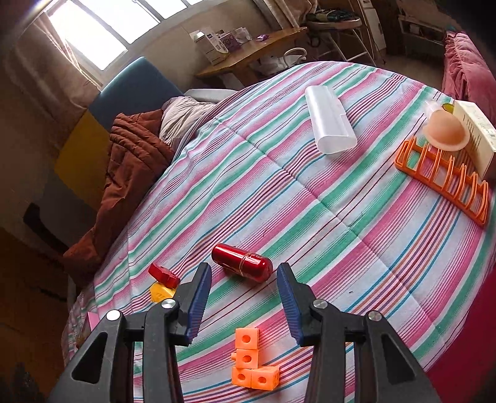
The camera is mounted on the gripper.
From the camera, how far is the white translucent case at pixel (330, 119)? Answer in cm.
20.6 cm
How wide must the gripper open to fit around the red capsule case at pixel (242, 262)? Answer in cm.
2.6 cm
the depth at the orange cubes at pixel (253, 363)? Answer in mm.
131 mm
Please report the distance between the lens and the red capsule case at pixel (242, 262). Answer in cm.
18.1 cm
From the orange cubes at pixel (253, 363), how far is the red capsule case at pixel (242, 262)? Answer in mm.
99 mm
